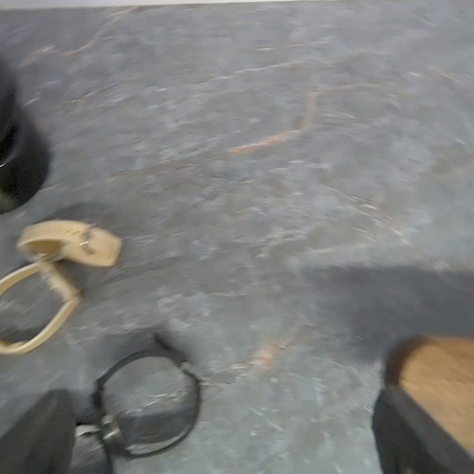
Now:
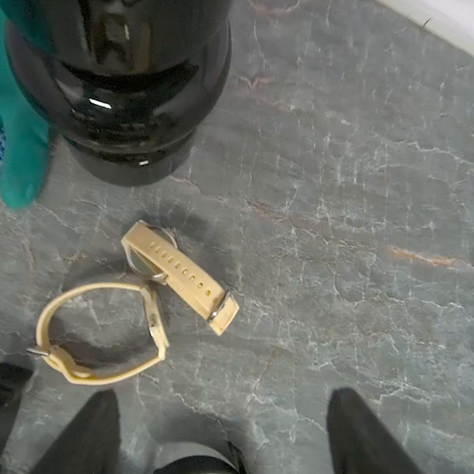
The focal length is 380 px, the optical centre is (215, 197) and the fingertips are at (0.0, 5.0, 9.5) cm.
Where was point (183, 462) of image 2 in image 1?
[117, 366]
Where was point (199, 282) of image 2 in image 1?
[66, 230]
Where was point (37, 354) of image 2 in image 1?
out of view
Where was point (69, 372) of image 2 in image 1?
[6, 347]
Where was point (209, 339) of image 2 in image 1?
[114, 279]
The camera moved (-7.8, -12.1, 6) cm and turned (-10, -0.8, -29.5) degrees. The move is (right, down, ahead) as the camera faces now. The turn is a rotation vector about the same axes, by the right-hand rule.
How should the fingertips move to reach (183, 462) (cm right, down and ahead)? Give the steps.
Same point in image 1: (117, 366)
Lens distortion: small
With the camera's turn undone = (117, 366) rotated by (10, 0.8, 29.5) degrees = (76, 230)
Parallax in y = 230 − 462 = -232 px
Pixels from centre = 230 − 197 = 33 px
Depth = (focal length × move down − pixels from centre × move ahead) / parallax = (380 × (-12.1) − 33 × 6) / (-232) = (-4598 − 198) / (-232) = -4796 / (-232) = 20.7 cm
Right of the camera ≈ -1.8 cm
Down from the camera ≈ 13.5 cm
Offset = (right, down, depth) − fingertips = (-1.8, 13.5, 20.7) − (0.0, 5.0, 9.5) = (-1.8, 8.5, 11.2) cm
Between the fingers? no
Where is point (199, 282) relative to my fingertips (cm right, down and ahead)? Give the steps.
Same point in image 1: (66, 230)
Lens distortion: small
With the camera's turn undone = (66, 230) rotated by (10, 0.8, 29.5) degrees = (89, 89)
Parallax in y = 89 − 282 = -193 px
Pixels from centre = 89 − 197 = -108 px
Depth = (focal length × move down − pixels from centre × move ahead) / parallax = (380 × (-12.1) − (-108) × 6) / (-193) = (-4598 − (-648)) / (-193) = -3950 / (-193) = 20.5 cm
Right of the camera ≈ -0.9 cm
Down from the camera ≈ 4.3 cm
Offset = (right, down, depth) − fingertips = (-0.9, 4.3, 20.5) − (0.0, 5.0, 9.5) = (-0.9, -0.7, 11.0) cm
Between the fingers? no
